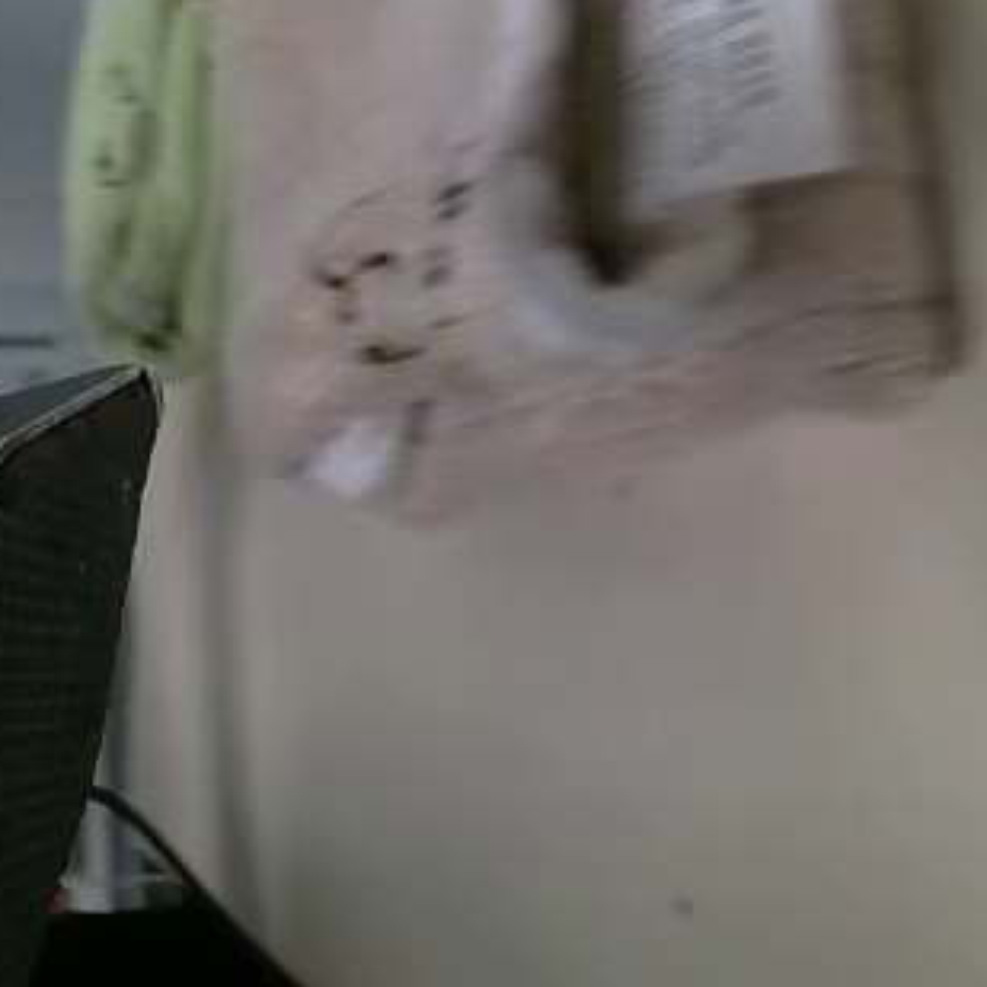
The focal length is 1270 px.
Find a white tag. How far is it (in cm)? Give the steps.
Pixel: (742, 46)
Edge pixels: (632, 57), (842, 42)
Span in pixels = √((842 - 632)² + (57 - 42)²) = 211 px
Real span ≈ 2.1 cm
Depth = focal length × real span / span in pixels = 1270 × 2.1 / 211 = 12.6 cm
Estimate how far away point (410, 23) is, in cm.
18.3
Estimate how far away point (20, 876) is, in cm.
7.0
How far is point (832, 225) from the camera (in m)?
0.124
